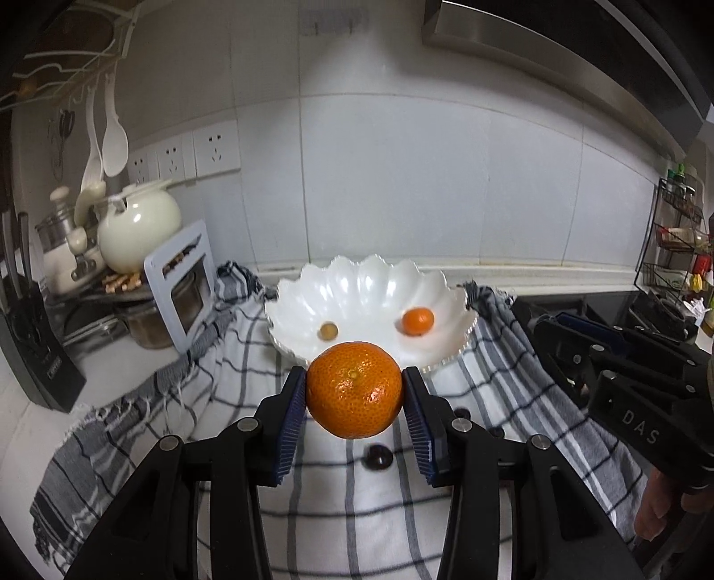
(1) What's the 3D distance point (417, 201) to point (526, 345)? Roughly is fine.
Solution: ~30 cm
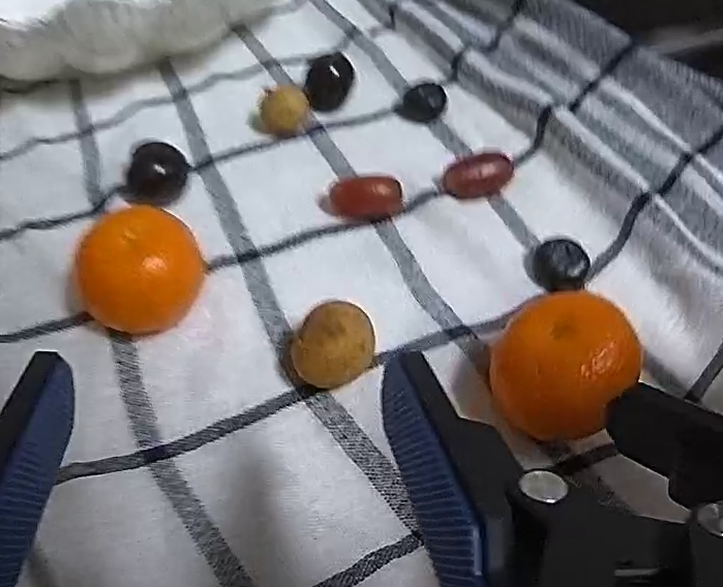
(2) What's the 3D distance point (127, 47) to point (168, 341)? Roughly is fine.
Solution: ~15 cm
